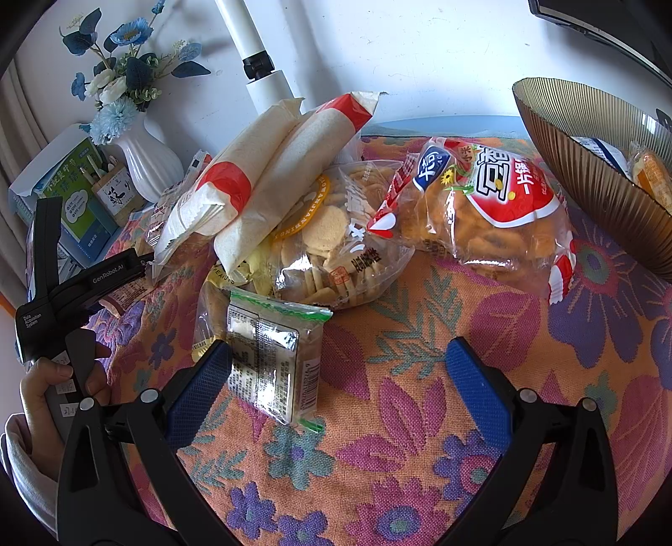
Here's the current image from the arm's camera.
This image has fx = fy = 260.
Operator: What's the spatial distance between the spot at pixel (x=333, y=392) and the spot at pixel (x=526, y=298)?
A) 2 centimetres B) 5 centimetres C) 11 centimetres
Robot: C
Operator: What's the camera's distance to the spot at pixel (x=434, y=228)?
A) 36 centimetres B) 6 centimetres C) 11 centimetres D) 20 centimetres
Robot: C
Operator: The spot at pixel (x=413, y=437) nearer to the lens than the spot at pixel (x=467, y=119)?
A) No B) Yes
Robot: B
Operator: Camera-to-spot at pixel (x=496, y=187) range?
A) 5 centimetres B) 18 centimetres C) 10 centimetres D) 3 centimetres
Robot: C
